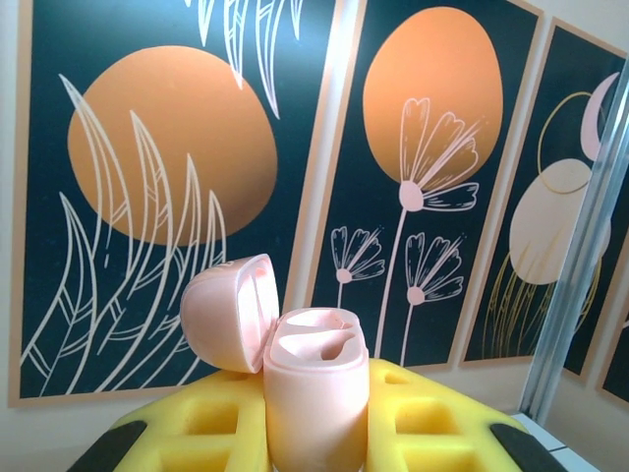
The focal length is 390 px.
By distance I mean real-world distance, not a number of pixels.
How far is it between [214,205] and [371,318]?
0.310m

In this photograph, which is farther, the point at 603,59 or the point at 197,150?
the point at 603,59

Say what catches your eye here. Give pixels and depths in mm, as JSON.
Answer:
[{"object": "pink charging case", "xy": [314, 398], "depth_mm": 66}, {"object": "lid", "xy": [228, 313], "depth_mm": 71}]

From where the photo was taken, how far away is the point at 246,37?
0.449m

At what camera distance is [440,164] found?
1.992 ft

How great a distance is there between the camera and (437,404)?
0.070 m

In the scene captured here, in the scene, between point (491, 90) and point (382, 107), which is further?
point (491, 90)

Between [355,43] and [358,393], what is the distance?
20.43 inches

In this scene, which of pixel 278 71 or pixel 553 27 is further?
pixel 553 27

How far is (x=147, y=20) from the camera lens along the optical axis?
1.331 ft

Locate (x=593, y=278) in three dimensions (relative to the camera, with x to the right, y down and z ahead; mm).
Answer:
(565, 82, 775)

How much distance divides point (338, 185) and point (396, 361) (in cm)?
33.2

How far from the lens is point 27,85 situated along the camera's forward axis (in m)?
0.378

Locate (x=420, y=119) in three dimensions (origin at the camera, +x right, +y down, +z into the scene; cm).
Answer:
(15.9, -17.5, 57.1)

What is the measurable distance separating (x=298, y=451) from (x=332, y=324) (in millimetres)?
31

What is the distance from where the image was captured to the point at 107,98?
40.8 centimetres

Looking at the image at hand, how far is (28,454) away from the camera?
1.523ft

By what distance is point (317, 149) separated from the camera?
20.42 inches
